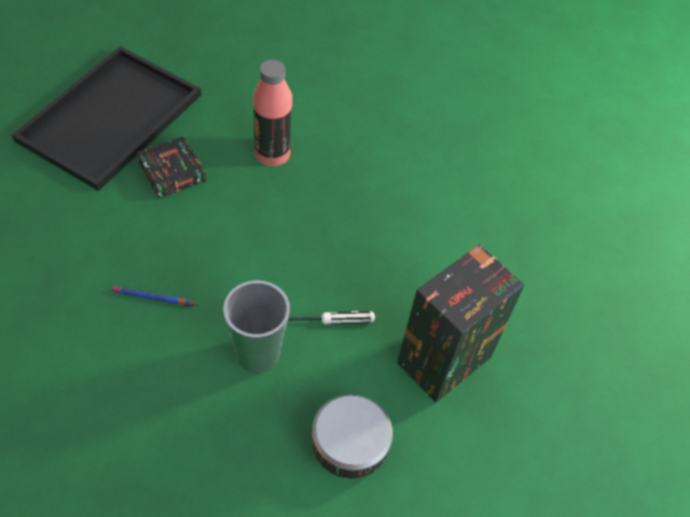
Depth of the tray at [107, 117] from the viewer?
around 115.4 cm
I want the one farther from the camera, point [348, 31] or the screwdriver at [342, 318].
point [348, 31]
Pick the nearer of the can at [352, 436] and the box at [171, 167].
the can
